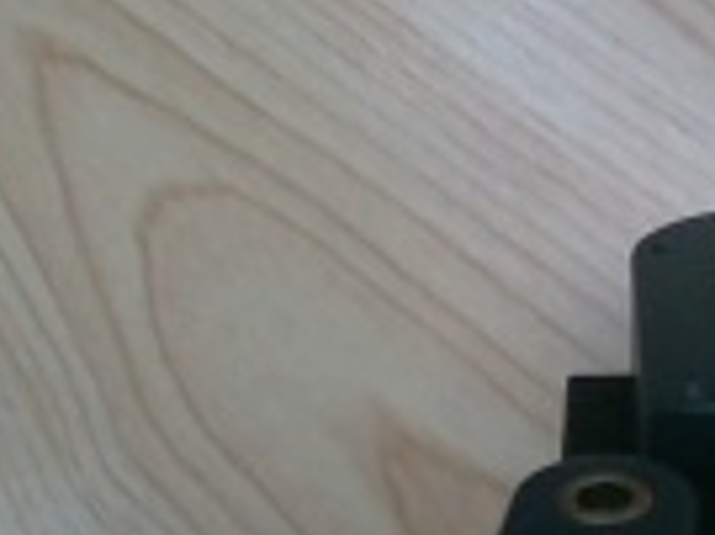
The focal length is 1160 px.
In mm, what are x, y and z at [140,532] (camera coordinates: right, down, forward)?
(-21, 28, 129)

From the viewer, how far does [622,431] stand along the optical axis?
85 mm

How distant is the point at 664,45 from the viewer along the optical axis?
0.423 feet

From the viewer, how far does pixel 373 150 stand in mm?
137

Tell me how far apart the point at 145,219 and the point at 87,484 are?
31 millimetres

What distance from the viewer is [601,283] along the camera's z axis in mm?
121

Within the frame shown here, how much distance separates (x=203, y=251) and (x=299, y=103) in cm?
2.1

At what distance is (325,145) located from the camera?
0.139 m

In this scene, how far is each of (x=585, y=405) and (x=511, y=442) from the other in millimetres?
32

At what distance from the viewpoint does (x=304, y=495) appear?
4.89 inches

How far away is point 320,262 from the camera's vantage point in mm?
133

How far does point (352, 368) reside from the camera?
12.7 cm

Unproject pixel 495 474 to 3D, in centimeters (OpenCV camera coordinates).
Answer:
(1.4, 2.1, 11.8)

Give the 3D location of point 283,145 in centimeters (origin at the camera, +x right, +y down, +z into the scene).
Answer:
(-0.8, -1.4, 14.1)

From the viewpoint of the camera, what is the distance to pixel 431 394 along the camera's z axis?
12.3 cm

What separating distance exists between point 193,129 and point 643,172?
2.16 inches

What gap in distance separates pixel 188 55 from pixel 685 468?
0.096m
